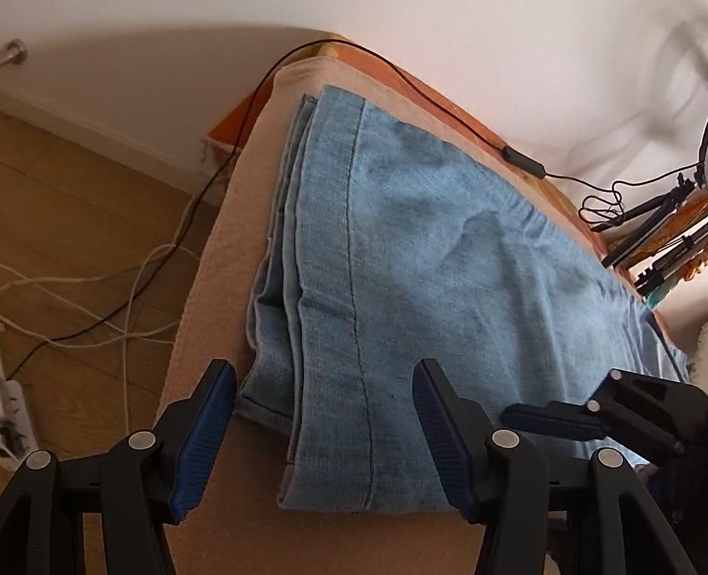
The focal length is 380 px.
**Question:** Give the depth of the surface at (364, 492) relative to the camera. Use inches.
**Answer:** 4.4

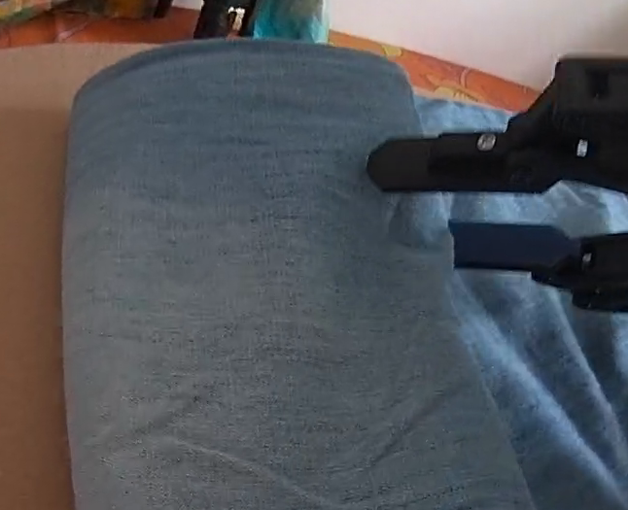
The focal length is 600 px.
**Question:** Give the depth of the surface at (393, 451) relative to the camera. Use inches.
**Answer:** 5.2

